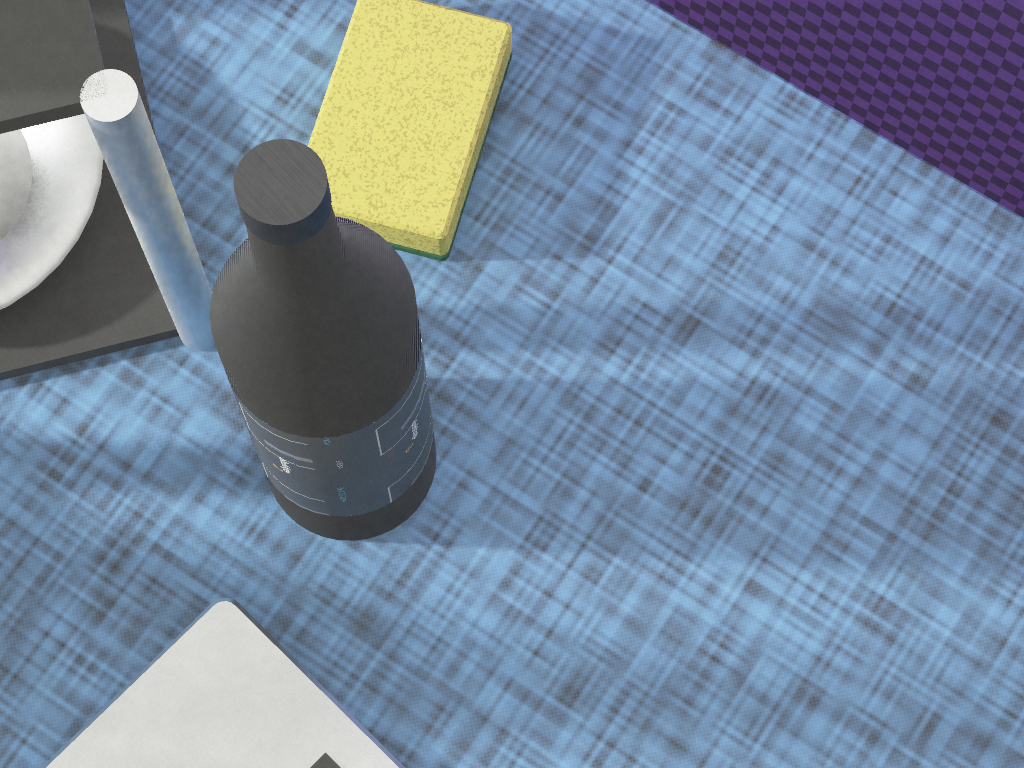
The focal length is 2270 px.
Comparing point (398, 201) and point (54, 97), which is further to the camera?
point (398, 201)

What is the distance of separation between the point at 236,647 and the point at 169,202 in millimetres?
204

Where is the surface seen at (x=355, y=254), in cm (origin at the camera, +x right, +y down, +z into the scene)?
(-5.5, -4.5, 79.4)

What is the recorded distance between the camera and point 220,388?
40.22 inches

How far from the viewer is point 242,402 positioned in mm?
860

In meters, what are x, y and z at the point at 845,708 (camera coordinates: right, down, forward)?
(0.143, 0.139, 0.972)

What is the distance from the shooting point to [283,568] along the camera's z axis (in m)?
0.994

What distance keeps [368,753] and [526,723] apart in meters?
0.069

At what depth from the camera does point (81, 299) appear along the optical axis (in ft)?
3.366

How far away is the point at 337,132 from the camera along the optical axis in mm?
1030

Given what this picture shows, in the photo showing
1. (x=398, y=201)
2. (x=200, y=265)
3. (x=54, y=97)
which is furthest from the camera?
(x=398, y=201)

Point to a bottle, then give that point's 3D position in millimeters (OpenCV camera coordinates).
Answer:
[323,352], at (-66, -11, 802)

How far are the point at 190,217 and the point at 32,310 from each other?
0.276ft

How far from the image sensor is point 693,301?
3.390ft

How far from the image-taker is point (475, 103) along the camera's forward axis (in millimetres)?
1034

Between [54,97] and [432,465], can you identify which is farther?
[432,465]

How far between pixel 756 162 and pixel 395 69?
172 millimetres

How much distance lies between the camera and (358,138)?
1.029 meters
